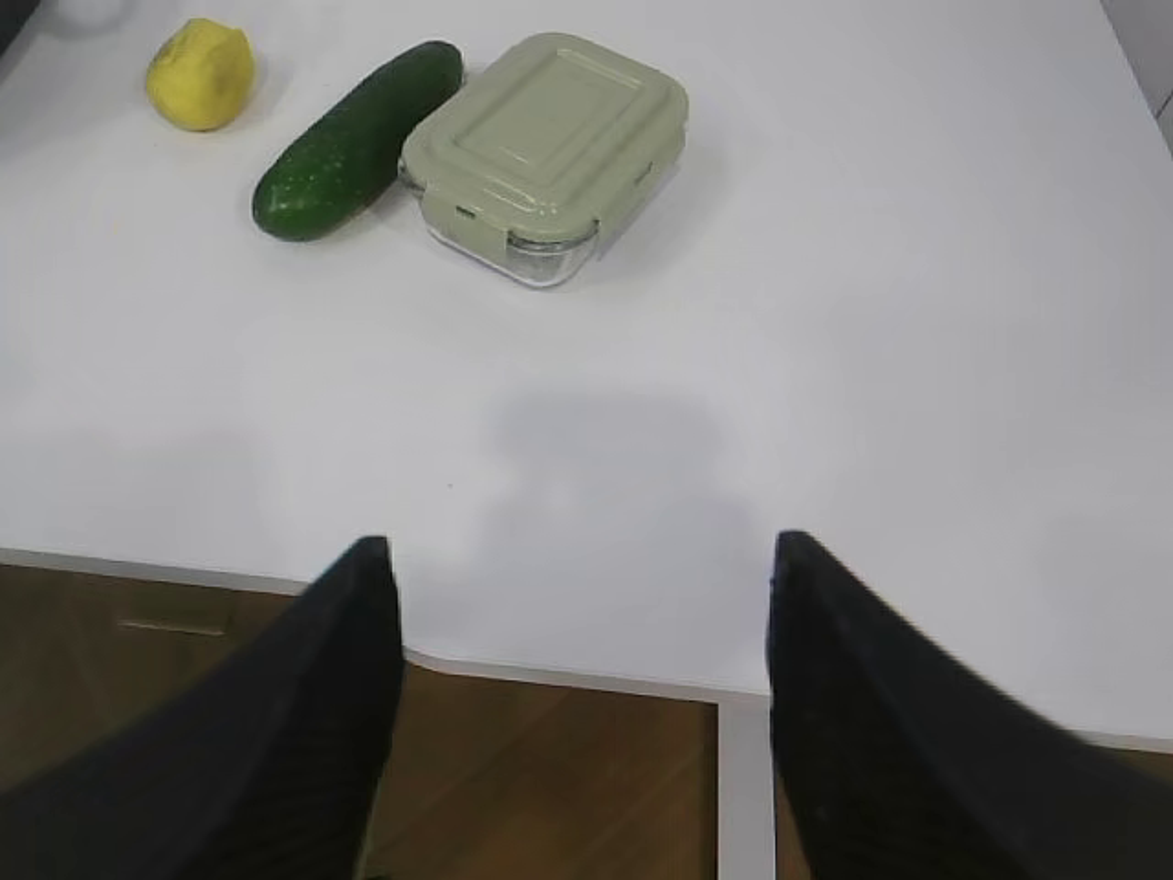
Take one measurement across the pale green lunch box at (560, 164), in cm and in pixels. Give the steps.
Real size ≈ 10.6 cm
Opposite edges: (479, 75), (620, 229)
Size in pixels = √((620 - 479)² + (229 - 75)²) = 209 px
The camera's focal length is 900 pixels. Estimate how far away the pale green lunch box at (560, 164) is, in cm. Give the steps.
Distance = focal length × real size / size in pixels = 900 × 10.6 / 209 = 45.6 cm
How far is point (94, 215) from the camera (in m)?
0.45
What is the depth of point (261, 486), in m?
0.37
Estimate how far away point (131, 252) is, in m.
0.44
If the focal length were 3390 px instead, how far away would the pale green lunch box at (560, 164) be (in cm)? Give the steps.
Distance = focal length × real size / size in pixels = 3390 × 10.6 / 209 = 171.9 cm
